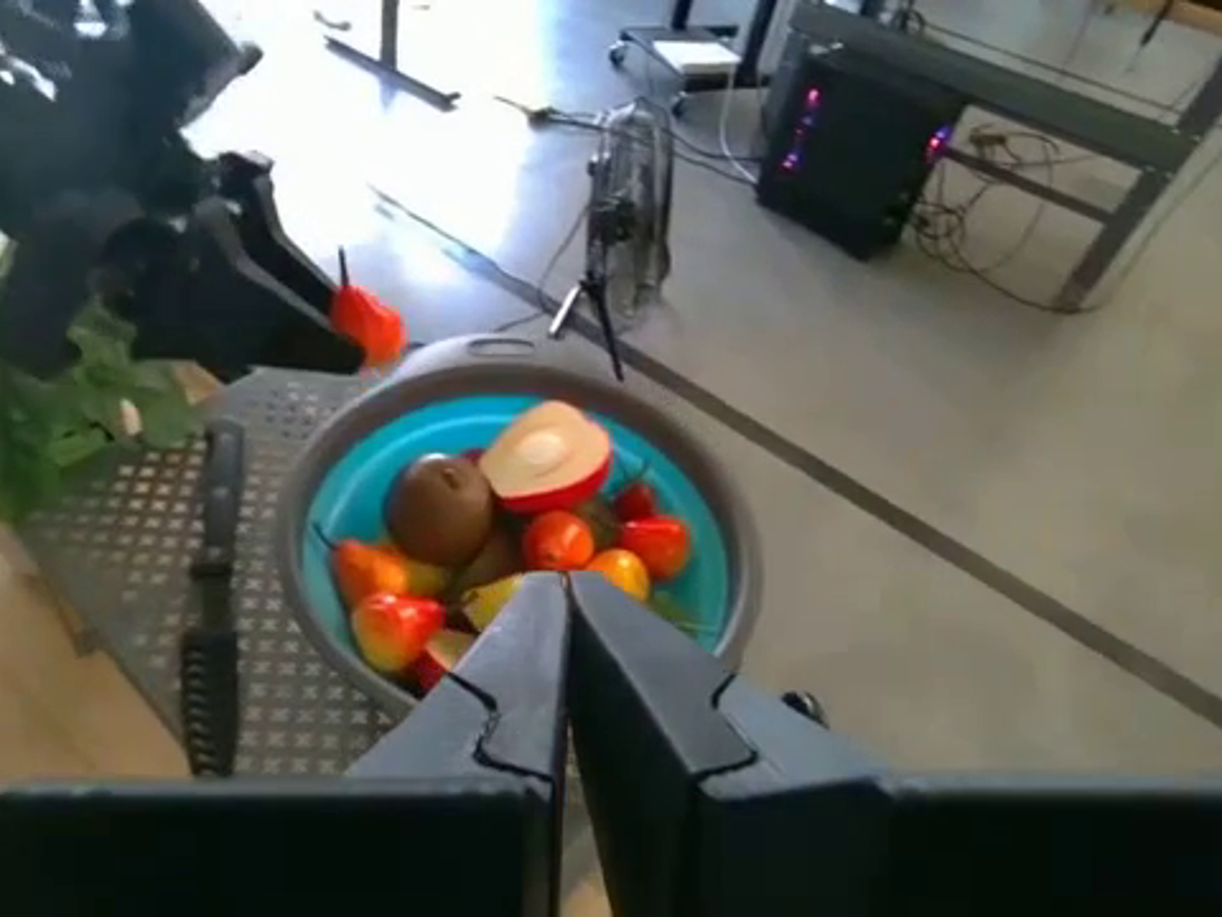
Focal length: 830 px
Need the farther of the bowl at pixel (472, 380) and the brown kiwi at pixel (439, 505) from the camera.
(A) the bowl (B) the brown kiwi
A
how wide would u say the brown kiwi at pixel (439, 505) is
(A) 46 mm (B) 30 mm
A
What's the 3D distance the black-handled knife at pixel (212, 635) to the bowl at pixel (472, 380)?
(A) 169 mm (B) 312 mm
A
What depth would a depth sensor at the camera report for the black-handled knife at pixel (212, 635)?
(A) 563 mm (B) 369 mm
B
